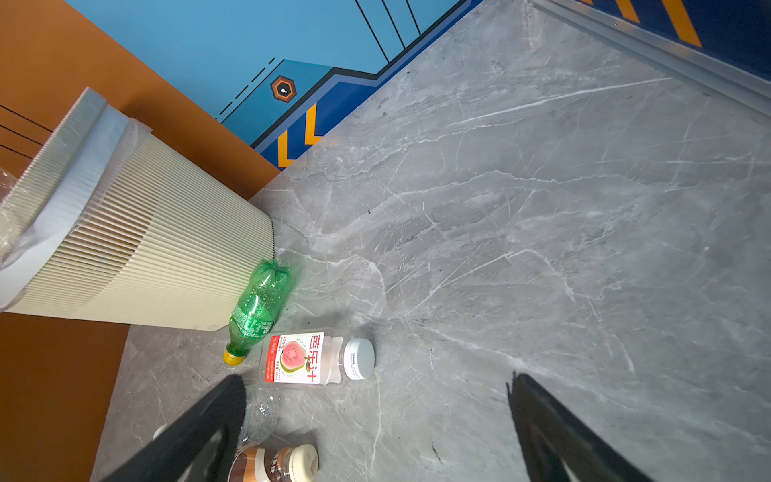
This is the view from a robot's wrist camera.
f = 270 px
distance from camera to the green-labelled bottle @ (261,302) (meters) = 0.398
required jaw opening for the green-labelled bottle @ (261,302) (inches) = 2.4
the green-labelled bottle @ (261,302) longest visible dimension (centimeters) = 16.3
